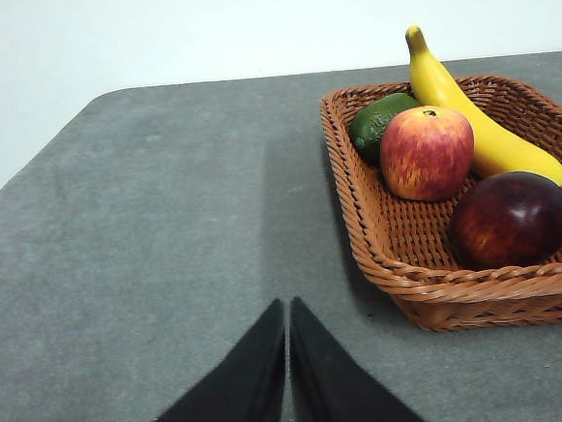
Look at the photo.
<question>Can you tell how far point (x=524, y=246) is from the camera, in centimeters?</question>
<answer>Its depth is about 24.5 centimetres.</answer>
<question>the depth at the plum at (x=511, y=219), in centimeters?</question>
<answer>Somewhere near 24.6 centimetres.</answer>
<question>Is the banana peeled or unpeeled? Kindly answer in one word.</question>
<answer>Unpeeled</answer>
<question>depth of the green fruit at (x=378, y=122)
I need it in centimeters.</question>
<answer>It's about 37.7 centimetres away.</answer>
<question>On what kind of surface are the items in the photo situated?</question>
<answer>A grey tabletop</answer>
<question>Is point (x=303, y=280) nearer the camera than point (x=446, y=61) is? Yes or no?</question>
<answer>Yes</answer>
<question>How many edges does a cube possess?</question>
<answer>A cube possesses twelve edges.</answer>
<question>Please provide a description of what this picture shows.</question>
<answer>A brown wicker basket holding a banana, a red and yellow apple, a dark red round fruit and a dark green fruit rests on a grey surface, with the dark tip of a gripper visible at the bottom edge.</answer>
